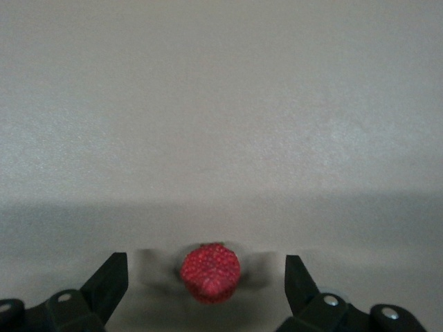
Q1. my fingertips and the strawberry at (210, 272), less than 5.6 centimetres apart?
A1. yes

